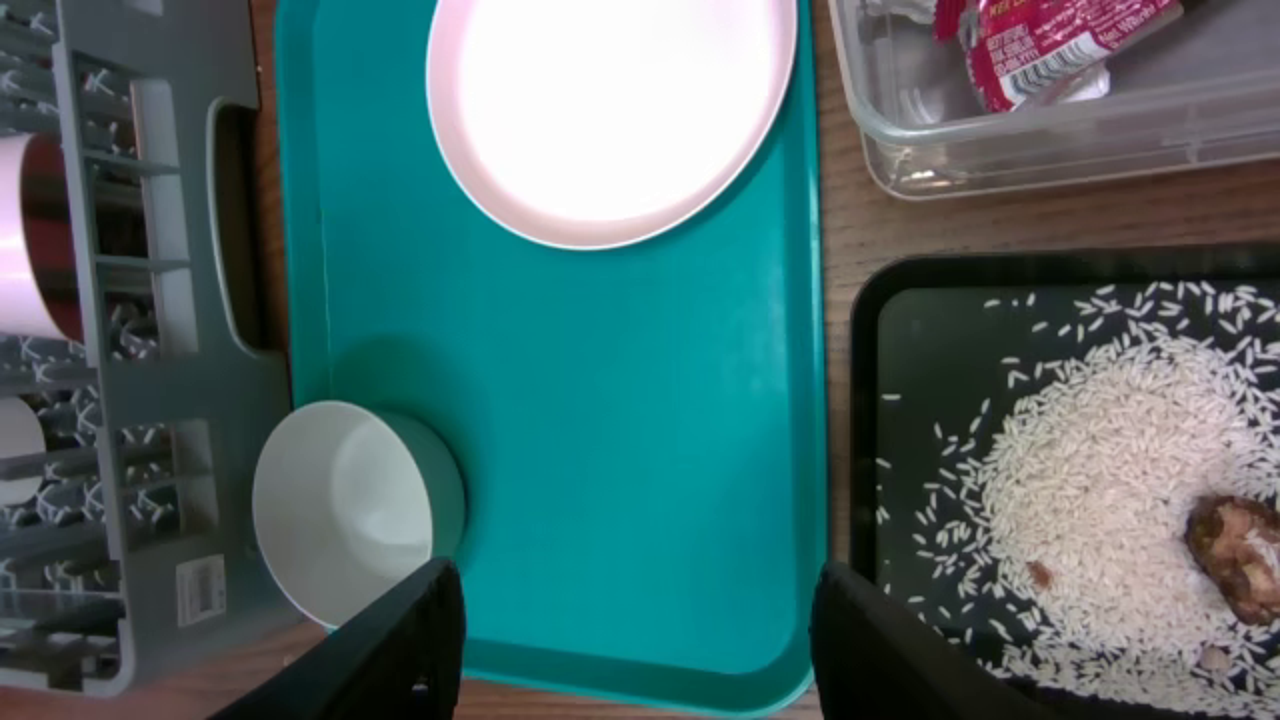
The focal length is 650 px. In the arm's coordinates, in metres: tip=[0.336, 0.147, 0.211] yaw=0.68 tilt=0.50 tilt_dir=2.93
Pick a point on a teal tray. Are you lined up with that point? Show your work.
Teal tray: pixel (611, 377)
Where the gripper would land: (788, 412)
Gap right in the picture: about -0.088 m
Gap up in the picture: about 0.013 m
Picture right, in the arm's axes = (cos(yaw), sin(yaw)) = (cos(0.68), sin(0.68)) = (0.778, 0.629)
Picture up, in the arm's axes = (-sin(yaw), cos(yaw)) = (-0.629, 0.778)
Move = gap right * picture right + gap up * picture up = -0.088 * (0.778, 0.629) + 0.013 * (-0.629, 0.778) = (-0.077, -0.045) m
New position = tip + move = (0.336, 0.147) + (-0.077, -0.045) = (0.259, 0.102) m
Length of the move = sqrt((-0.077)^2 + (-0.045)^2) = 0.089 m
Lined up (within 0.02 m)? 0.089 >= 0.02, so no
